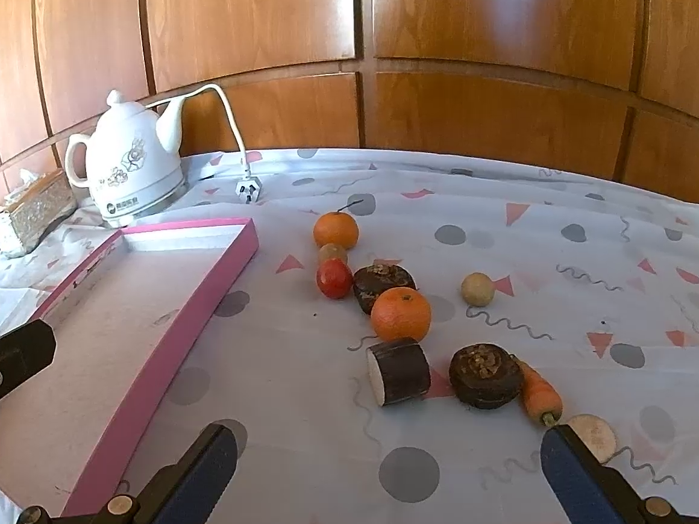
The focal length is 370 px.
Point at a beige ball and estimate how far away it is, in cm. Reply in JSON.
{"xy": [478, 289], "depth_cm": 26.8}
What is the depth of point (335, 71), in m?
0.432
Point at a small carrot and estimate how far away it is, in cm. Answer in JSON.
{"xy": [541, 393], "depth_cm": 19.1}
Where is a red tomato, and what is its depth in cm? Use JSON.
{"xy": [334, 279], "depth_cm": 26.8}
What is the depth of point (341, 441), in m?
0.186
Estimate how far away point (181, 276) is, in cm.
29.9
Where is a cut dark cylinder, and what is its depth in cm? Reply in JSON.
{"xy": [399, 372], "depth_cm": 18.9}
